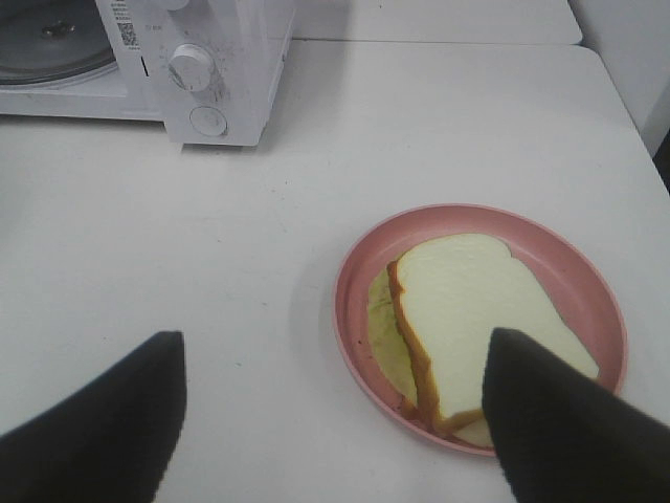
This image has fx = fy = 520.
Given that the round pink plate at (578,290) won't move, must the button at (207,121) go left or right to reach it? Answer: right
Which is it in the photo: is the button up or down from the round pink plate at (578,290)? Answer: up
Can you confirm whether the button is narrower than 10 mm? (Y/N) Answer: N
